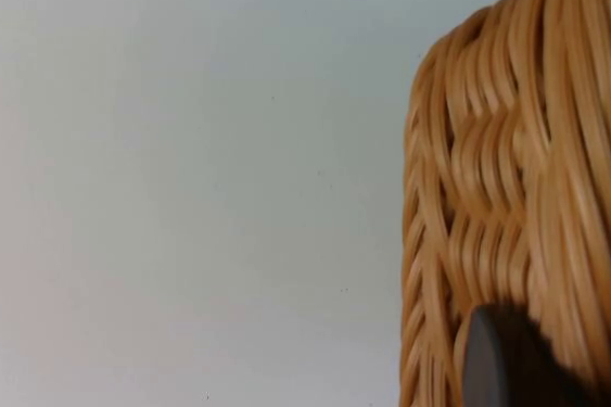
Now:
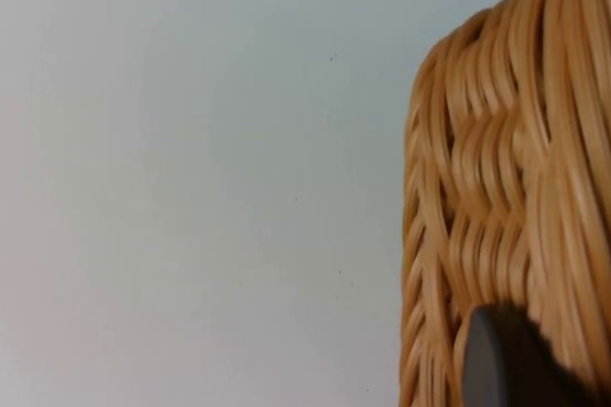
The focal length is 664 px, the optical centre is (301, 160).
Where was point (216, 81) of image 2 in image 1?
out of view
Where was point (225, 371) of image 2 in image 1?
[200, 274]
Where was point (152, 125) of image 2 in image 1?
[114, 20]
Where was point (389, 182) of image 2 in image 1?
[367, 82]
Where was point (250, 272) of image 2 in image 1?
[223, 175]
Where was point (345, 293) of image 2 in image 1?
[322, 195]
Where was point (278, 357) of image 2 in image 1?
[254, 259]
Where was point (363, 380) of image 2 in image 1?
[340, 280]
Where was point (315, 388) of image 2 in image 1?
[292, 288]
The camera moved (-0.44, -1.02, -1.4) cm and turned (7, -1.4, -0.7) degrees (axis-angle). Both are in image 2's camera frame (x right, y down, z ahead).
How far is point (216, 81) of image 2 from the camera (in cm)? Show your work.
Same point in image 1: out of view, so can't triangulate
Depth by eye ≈ 35.8 cm
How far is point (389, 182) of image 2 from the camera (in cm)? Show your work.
Same point in image 1: (367, 82)
Lens distortion: small
Corrected for the turn = (367, 82) rotated by (-7, 1.4, 0.7) degrees = (383, 164)
Parallax in y = 164 - 182 = -18 px
Pixels from centre = 164 - 160 = 4 px
Depth = (focal length × move down - pixels from centre × move ahead) / parallax = (664 × (-1.02) - 4 × (-1.4)) / (-18) = (-677.28 - (-5.6)) / (-18) = -671.68 / (-18) = 37.3 cm
